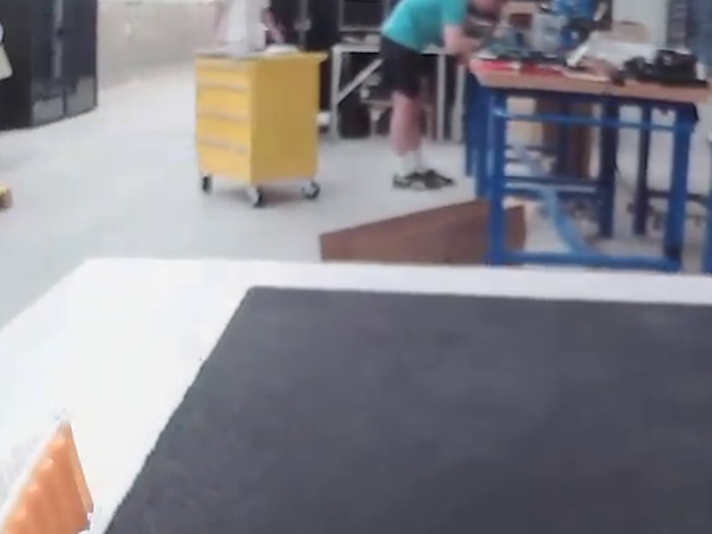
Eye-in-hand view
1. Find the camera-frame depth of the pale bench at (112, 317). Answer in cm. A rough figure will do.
About 92 centimetres
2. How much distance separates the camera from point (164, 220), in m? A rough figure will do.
About 4.46 metres
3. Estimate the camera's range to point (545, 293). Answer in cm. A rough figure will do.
About 101 centimetres
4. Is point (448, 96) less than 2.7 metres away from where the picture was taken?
No
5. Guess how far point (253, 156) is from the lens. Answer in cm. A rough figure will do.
About 468 centimetres
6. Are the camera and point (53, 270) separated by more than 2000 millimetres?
Yes
